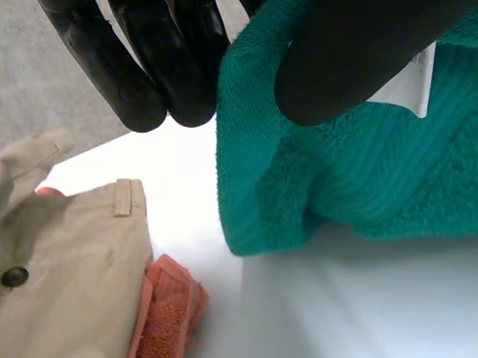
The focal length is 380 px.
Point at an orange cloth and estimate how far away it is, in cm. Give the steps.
Location: (170, 308)
Opposite edges: (141, 307), (198, 319)
Apparent size = sqrt((198 - 141)^2 + (319 - 307)^2) = 58 px
True size: about 3.5 cm
Distance from the camera = focal length * true size / apparent size = 380 * 3.5 / 58 = 22.9 cm
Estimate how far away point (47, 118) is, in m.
0.585
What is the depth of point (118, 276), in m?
0.255
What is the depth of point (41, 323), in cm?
21.6
